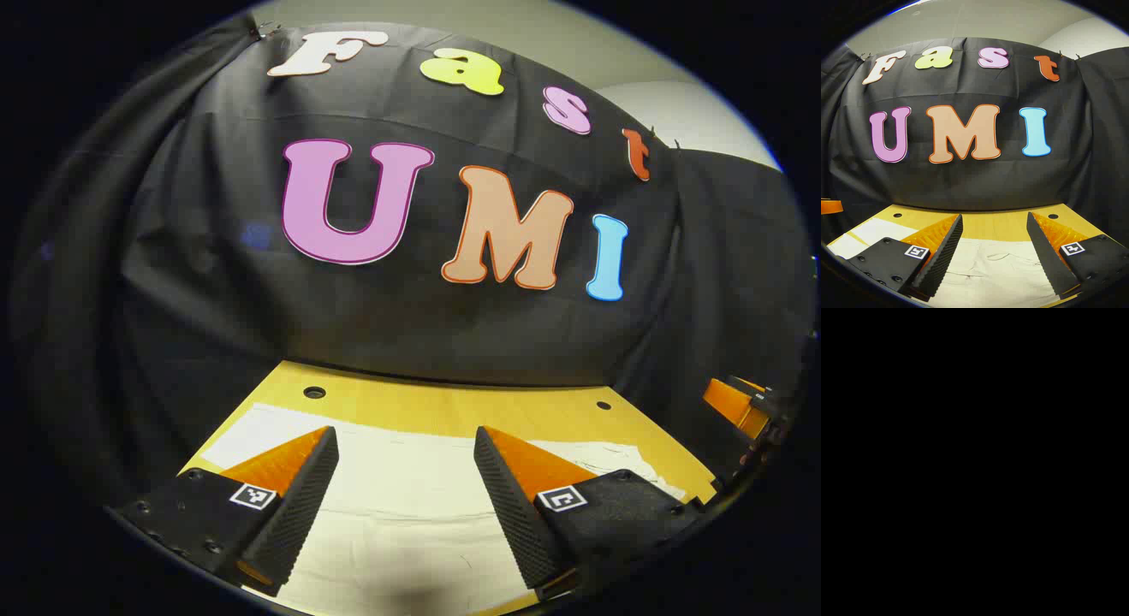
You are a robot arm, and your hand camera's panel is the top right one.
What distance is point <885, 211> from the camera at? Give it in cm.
64.7cm.
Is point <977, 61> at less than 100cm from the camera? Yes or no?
Yes.
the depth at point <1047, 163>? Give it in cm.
69.0cm.
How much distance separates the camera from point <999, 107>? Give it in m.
0.684m.
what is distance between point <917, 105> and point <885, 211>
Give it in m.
0.729m.
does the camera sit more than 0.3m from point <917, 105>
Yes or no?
Yes.
